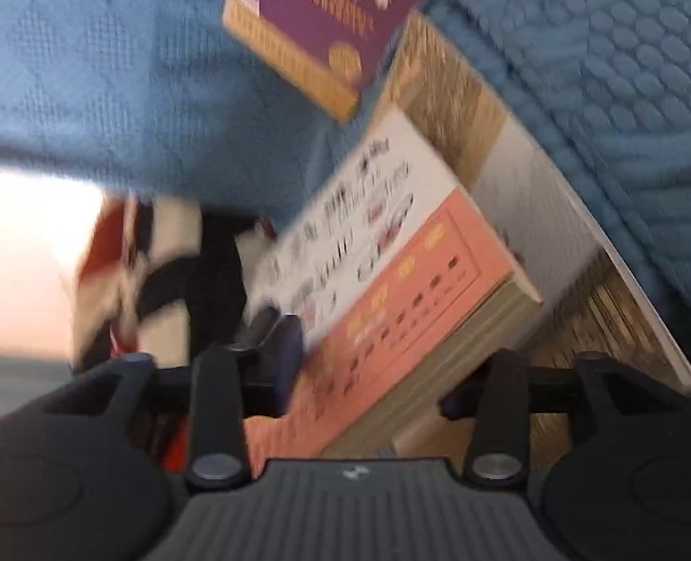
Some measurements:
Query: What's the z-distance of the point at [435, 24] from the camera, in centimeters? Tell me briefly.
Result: From the viewpoint of this photo, the point at [435, 24] is 25.6 centimeters away.
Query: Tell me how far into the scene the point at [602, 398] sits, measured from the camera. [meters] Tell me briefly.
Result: The distance between the lens and the point at [602, 398] is 0.074 meters.
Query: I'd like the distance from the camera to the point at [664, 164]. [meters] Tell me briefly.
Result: The point at [664, 164] sits 0.131 meters from the camera.
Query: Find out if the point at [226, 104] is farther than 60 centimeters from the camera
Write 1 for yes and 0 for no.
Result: 0
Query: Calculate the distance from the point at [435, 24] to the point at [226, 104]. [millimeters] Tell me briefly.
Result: distance from the point at [435, 24] to the point at [226, 104] is roughly 256 millimeters
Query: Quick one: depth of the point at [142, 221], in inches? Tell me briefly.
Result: The distance between the lens and the point at [142, 221] is 23.5 inches.
